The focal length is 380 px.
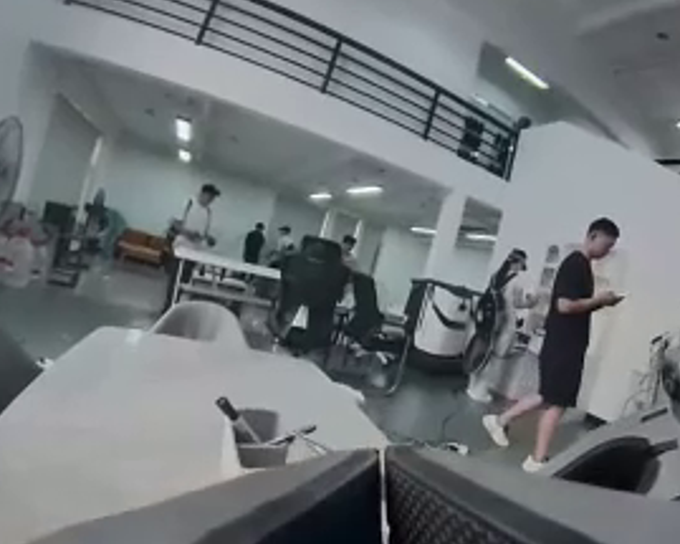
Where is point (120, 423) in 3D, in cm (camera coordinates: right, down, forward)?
(-35.3, 24.4, 55.4)

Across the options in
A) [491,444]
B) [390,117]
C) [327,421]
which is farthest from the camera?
[390,117]

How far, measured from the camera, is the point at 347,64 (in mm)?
4048

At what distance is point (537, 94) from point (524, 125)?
1263 millimetres

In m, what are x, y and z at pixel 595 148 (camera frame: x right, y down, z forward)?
(2.856, -1.386, 3.616)

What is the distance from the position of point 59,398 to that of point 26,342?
7.949 feet

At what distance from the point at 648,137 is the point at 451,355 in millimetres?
6110

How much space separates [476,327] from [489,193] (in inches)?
79.74

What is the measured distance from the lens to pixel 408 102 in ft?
14.063

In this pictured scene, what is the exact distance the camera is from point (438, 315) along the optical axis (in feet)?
13.078

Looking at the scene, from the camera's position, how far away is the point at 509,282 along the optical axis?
3681 millimetres

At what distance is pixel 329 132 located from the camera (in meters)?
3.945

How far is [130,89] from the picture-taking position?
168.19 inches

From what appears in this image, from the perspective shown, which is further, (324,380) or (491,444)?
(491,444)

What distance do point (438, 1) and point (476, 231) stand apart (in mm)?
3549

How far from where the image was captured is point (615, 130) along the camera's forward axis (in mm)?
5442

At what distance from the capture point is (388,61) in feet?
13.459

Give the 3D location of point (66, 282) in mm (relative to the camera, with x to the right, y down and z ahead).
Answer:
(-3343, 149, 4191)

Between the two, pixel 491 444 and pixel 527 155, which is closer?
pixel 491 444

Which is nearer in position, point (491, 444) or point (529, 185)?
point (491, 444)

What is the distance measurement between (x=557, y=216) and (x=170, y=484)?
14.806 ft

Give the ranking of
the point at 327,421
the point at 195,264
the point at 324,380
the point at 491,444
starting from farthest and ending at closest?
the point at 195,264 > the point at 491,444 > the point at 324,380 > the point at 327,421

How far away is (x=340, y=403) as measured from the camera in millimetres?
893
